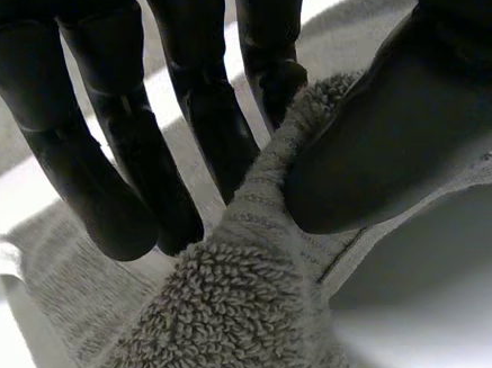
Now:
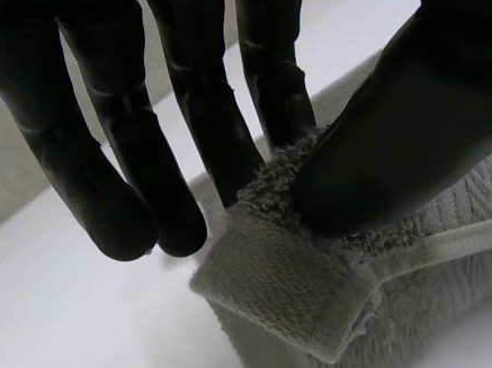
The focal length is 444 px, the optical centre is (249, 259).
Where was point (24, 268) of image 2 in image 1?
out of view
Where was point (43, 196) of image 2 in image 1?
out of view
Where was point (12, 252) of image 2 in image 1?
out of view
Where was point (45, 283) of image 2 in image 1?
out of view
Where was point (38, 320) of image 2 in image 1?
out of view
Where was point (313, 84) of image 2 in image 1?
hidden
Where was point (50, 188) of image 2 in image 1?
out of view
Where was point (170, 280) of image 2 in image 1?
out of view
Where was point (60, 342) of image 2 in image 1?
out of view
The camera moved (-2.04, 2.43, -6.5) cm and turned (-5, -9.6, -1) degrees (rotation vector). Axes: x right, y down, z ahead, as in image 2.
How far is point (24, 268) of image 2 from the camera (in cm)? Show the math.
In image 1: out of view, so can't triangulate
Estimated depth ≈ 48.6 cm
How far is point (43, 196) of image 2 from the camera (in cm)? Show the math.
In image 1: out of view, so can't triangulate
Estimated depth ≈ 64.6 cm
